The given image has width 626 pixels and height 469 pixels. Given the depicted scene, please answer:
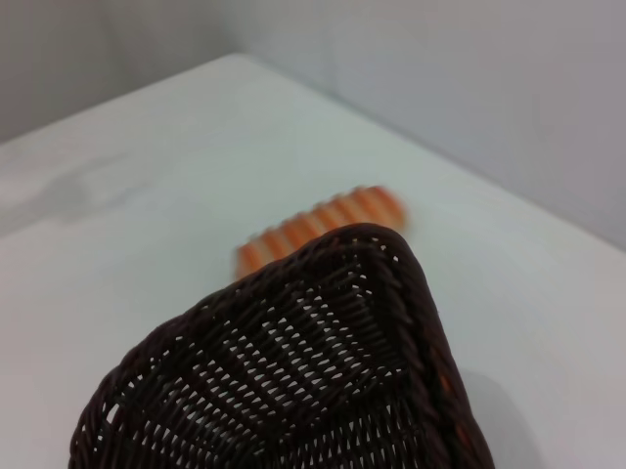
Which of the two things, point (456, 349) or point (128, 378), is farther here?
point (456, 349)

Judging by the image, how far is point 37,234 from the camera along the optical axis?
554 mm

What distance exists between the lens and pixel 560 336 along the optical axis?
0.396 meters

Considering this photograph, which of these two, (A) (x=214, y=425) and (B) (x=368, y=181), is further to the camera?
(B) (x=368, y=181)

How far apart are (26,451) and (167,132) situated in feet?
1.267

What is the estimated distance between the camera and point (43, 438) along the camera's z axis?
0.386 m

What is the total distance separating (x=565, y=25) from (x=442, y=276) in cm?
19.2

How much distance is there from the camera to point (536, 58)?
1.416 ft

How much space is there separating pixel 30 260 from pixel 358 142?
1.073ft

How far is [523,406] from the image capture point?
1.182ft

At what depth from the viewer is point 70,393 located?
41.1 centimetres

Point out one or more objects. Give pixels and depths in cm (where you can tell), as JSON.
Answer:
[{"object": "bread", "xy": [323, 230]}, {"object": "basket", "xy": [313, 390], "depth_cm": 34.1}]

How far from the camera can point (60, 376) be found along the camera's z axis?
42.3cm

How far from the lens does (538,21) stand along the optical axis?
1.359 feet

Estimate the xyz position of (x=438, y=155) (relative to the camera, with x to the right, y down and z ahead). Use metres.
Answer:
(0.115, -0.078, 0.575)

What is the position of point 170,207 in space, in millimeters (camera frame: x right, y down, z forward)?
(-141, -27, 561)

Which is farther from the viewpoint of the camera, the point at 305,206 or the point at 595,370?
the point at 305,206

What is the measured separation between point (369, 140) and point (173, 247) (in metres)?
0.229
